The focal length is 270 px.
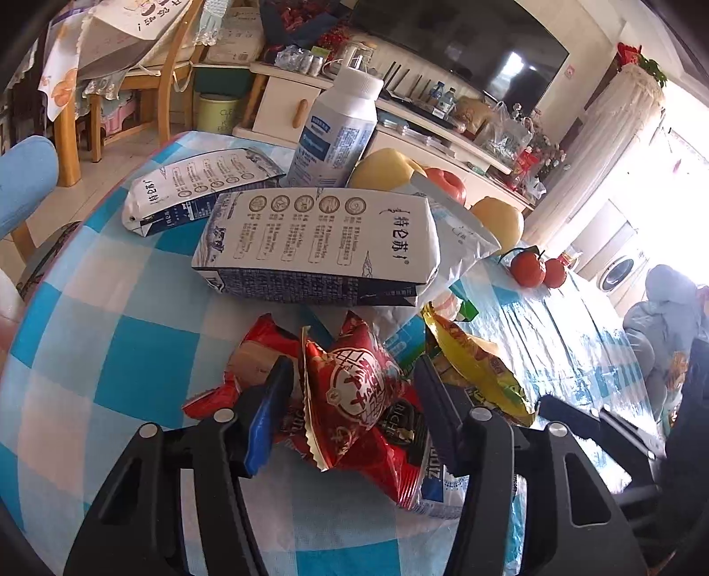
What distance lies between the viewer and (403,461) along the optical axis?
10.3 centimetres

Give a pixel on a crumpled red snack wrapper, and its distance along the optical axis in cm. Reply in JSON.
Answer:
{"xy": [354, 385], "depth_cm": 9.1}

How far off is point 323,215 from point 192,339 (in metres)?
0.101

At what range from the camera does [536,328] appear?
288 millimetres

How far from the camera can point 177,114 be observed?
3.300 ft

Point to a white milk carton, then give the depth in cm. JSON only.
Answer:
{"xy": [319, 243], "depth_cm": 13.2}

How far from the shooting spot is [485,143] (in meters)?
1.236

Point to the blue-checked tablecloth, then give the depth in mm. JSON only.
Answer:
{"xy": [132, 354], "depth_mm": 109}

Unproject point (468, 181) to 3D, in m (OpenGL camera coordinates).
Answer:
(0.627, 0.626, -1.345)

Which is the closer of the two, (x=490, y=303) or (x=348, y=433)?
(x=348, y=433)

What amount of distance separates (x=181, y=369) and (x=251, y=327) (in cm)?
5.0

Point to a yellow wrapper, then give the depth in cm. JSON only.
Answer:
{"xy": [478, 368], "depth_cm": 12.7}

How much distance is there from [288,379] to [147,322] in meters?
0.100

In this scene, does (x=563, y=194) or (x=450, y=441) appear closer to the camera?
(x=450, y=441)

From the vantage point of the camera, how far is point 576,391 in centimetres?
24.8

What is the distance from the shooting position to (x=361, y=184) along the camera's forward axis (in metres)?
0.235

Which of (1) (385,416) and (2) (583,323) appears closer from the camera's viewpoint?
(1) (385,416)

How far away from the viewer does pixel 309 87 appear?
3.022ft

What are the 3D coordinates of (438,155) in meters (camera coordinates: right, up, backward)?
(0.417, 0.704, -1.226)

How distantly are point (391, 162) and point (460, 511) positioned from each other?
0.874ft

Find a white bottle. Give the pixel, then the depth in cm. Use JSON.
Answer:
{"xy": [337, 128], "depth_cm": 19.5}

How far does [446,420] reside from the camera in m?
0.075
